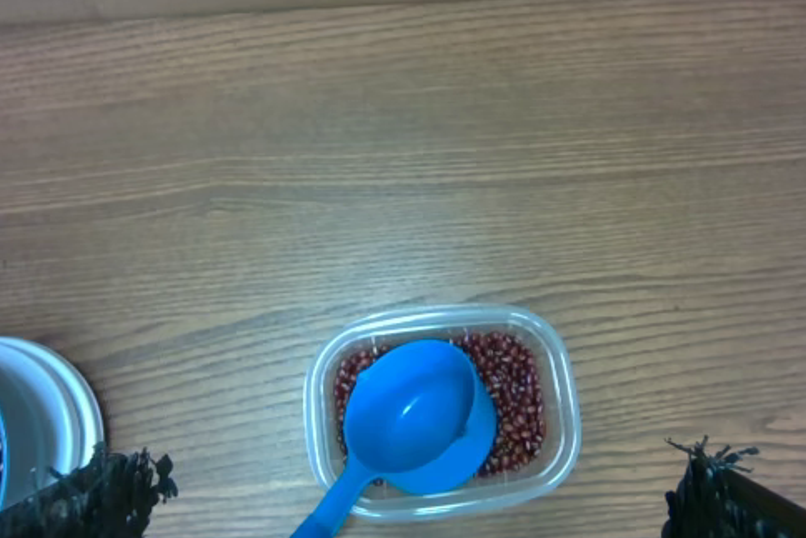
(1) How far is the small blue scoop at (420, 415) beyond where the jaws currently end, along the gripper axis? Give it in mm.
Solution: Approx. 158 mm.
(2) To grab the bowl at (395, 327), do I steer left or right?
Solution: Left.
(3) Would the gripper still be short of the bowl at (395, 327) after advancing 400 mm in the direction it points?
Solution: No.
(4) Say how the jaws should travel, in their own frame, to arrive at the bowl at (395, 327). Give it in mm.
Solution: Left: 15 mm, down: 84 mm, forward: 215 mm.
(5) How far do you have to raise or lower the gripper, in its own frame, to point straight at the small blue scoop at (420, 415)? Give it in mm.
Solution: Down: 106 mm.
